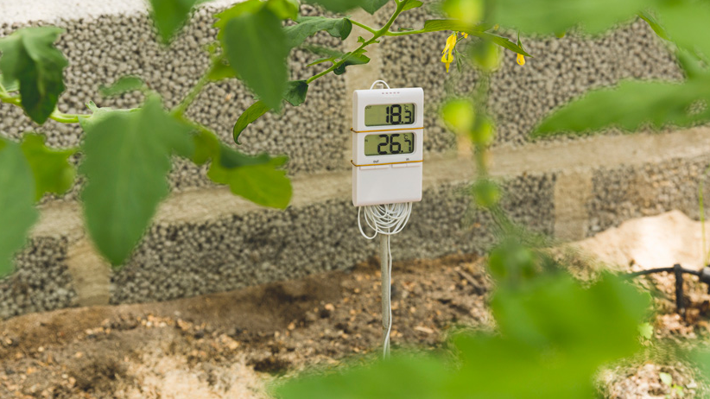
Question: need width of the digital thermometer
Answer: About 6.6 centimetres.

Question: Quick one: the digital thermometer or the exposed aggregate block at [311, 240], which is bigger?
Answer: The exposed aggregate block.

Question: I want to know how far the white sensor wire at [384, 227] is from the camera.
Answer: About 96.0 centimetres.

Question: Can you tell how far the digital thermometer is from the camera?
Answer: About 95.1 centimetres.

